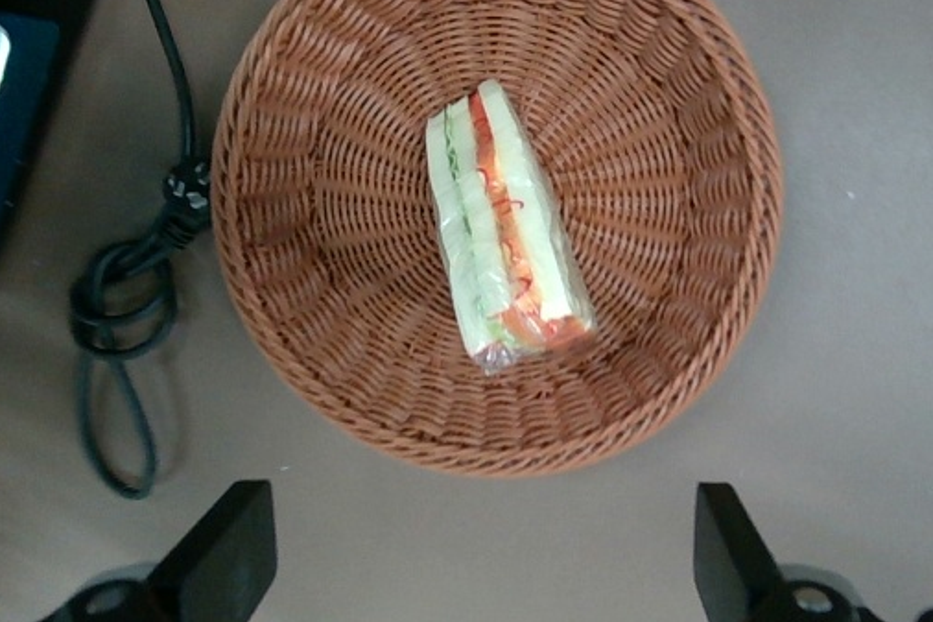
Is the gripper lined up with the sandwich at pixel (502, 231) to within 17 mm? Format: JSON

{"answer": false}

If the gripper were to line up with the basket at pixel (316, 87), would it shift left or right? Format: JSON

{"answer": "left"}

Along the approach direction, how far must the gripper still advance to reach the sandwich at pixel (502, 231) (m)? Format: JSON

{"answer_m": 0.168}

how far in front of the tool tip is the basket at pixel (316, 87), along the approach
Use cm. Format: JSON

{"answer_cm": 24.7}

